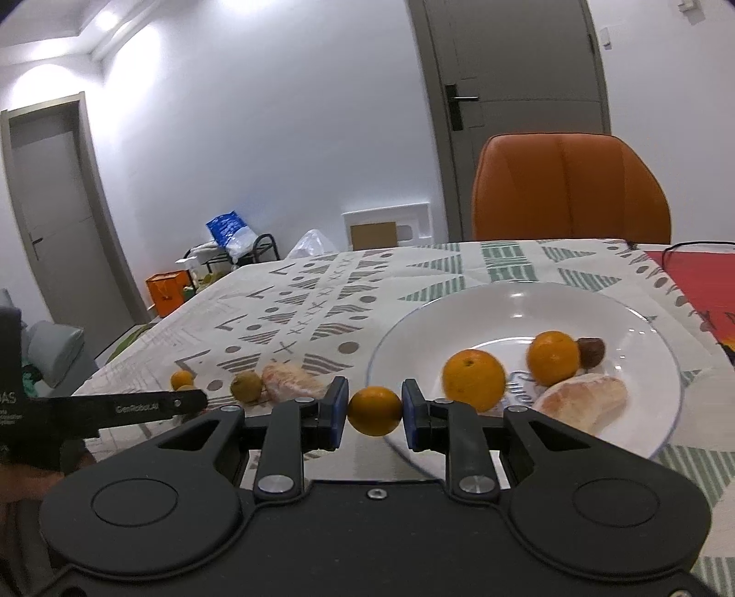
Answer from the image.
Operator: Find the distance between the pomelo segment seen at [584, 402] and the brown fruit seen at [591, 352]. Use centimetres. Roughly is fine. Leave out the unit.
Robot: 5
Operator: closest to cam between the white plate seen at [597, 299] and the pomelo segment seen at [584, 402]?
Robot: pomelo segment
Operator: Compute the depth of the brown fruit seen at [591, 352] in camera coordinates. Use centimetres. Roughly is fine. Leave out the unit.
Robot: 21
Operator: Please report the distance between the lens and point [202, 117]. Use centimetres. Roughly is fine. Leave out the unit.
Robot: 168
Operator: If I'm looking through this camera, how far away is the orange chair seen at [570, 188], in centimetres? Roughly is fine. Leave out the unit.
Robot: 65
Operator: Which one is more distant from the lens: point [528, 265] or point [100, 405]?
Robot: point [528, 265]
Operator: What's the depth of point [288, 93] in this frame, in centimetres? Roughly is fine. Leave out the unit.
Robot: 154
